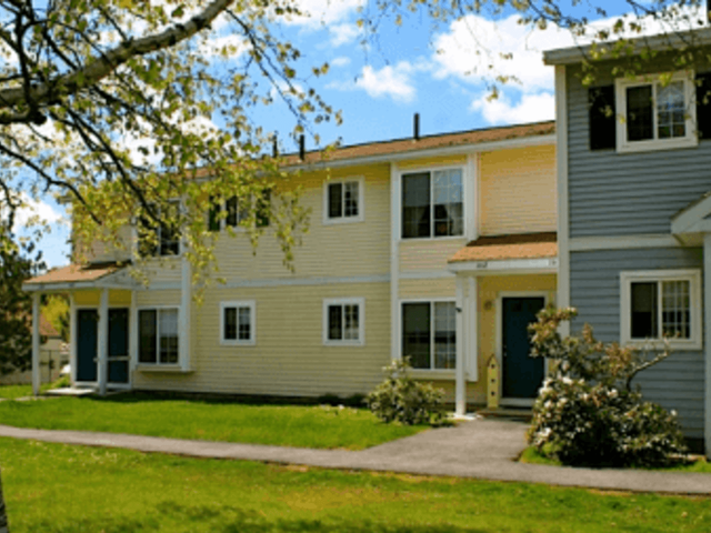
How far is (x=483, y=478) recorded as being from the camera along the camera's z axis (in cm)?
1050

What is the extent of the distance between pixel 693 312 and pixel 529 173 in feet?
20.1

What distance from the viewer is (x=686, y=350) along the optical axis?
41.9ft

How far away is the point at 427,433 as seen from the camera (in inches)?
589

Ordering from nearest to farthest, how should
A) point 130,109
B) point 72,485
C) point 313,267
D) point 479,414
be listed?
point 130,109
point 72,485
point 479,414
point 313,267

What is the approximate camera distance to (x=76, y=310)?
25439 mm

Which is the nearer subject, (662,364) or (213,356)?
(662,364)

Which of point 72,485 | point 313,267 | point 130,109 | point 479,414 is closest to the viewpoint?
point 130,109

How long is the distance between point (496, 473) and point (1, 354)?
23.8 metres

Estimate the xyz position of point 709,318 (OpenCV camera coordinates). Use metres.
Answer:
(4.81, 0.70, 11.57)

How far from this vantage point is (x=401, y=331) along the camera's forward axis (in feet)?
63.1

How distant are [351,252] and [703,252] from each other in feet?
31.4

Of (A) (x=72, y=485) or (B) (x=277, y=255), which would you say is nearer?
(A) (x=72, y=485)

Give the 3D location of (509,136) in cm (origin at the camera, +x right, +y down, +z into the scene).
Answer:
(323, -274, 1788)

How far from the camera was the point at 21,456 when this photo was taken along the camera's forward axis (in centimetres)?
1240

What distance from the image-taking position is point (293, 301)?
21.3 metres

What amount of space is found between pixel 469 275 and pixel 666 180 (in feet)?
16.9

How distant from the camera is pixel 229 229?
966cm

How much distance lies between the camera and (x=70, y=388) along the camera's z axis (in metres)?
25.2

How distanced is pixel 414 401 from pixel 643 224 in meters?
5.76

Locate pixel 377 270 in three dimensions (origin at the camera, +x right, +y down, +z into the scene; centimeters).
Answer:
(51, 9, 2005)

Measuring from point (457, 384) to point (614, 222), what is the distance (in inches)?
214

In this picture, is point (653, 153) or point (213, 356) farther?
point (213, 356)
